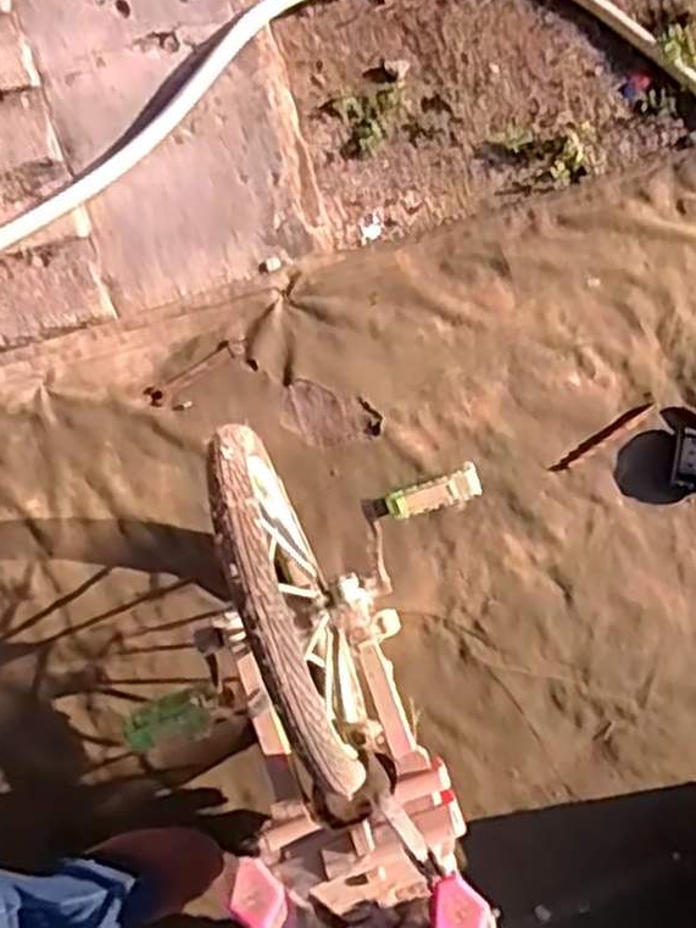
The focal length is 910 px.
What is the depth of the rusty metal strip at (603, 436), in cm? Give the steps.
Opposite edges: (553, 472), (654, 402)
Real size ≈ 15.0 cm
Size in the image = √((654 − 553)² + (472 − 402)²) = 123 px
Distance from the camera = focal length × real size / size in the image = 910 × 15.0 / 123 = 111.0 cm
